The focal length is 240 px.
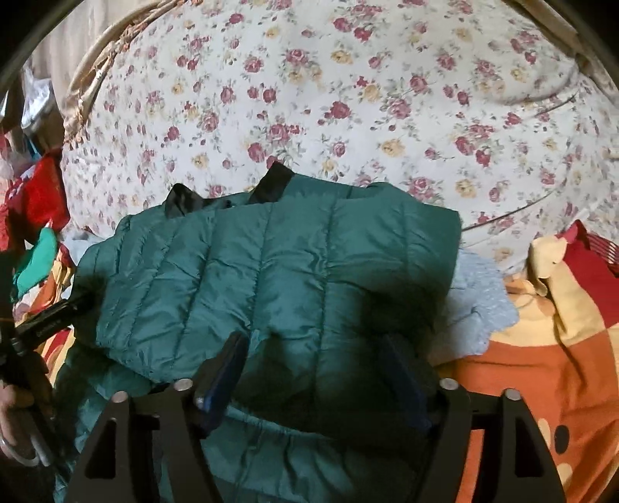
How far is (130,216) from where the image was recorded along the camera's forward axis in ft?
0.93

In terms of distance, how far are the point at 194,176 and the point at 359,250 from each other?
27.6 centimetres

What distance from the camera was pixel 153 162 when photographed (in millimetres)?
305

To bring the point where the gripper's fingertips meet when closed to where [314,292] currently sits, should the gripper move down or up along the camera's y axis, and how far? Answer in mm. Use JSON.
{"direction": "up", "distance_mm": 25}

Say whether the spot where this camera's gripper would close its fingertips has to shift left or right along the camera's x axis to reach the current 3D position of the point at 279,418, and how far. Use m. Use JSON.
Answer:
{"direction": "left", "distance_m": 0.021}

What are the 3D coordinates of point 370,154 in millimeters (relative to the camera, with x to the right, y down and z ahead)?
(67, -137, 243)

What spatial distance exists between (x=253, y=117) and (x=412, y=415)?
1.082 ft

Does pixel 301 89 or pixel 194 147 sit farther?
pixel 194 147

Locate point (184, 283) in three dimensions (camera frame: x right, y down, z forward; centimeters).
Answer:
(-9.8, 0.8, 16.6)

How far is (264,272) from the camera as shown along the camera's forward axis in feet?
0.53

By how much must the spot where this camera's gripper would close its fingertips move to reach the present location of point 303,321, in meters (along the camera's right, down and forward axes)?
(-0.006, -0.008, 0.012)

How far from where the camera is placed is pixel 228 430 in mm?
137

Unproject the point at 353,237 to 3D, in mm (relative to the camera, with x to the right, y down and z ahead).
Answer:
(28, -24, 160)

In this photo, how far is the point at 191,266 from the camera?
17.4 centimetres

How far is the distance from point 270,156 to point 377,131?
133 mm

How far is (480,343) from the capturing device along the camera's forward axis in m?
0.16

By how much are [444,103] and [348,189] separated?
0.625 ft

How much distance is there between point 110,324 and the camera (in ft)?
0.50

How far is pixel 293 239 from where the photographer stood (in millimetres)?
169

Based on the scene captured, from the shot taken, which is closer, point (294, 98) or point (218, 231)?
point (218, 231)

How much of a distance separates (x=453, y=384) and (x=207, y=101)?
398 mm

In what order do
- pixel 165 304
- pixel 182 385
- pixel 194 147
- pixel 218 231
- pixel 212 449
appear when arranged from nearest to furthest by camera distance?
pixel 182 385 → pixel 212 449 → pixel 165 304 → pixel 218 231 → pixel 194 147

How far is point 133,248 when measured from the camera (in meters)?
0.20

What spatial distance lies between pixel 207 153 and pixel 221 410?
324mm

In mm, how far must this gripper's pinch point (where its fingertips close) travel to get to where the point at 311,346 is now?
8

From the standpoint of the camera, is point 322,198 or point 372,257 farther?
point 322,198

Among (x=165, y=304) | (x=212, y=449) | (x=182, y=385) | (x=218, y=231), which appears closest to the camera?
(x=182, y=385)
